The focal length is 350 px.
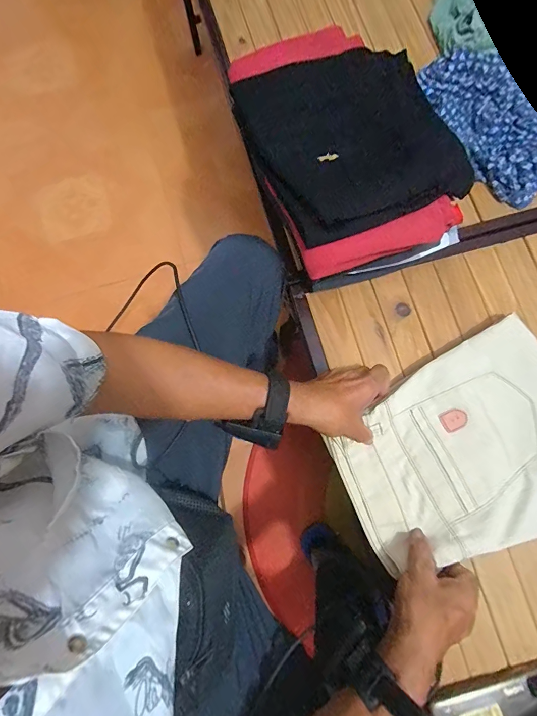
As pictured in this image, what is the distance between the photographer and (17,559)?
203mm

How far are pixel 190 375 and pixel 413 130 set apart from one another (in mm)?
419

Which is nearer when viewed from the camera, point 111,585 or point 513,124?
point 111,585

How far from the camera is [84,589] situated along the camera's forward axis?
24.9 cm

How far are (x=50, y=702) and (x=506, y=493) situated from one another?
48.5cm

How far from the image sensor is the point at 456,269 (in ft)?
1.730

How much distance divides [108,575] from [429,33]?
904mm

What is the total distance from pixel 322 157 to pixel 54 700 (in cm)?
55.2

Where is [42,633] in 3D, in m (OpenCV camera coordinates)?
(-0.134, 0.163, 0.208)

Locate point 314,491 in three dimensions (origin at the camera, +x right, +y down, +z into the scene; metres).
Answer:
(0.103, 0.302, 0.794)

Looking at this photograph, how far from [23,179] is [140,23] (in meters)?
0.684

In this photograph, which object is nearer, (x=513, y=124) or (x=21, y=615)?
(x=21, y=615)

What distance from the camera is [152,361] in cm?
31.4

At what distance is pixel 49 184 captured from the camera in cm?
101.4

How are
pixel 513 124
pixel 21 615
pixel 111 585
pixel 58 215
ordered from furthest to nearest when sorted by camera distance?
pixel 58 215 > pixel 513 124 > pixel 111 585 > pixel 21 615

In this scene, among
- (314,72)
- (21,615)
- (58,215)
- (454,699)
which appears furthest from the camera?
(58,215)

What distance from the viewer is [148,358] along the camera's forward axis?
0.313 metres

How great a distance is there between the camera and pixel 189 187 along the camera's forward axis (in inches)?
36.68

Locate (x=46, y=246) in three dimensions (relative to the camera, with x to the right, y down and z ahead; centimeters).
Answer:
(-61.3, -30.8, 96.8)

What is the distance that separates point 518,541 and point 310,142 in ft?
1.839

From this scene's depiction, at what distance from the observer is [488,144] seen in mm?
555

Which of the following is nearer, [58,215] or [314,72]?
[314,72]

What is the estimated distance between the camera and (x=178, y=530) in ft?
1.047
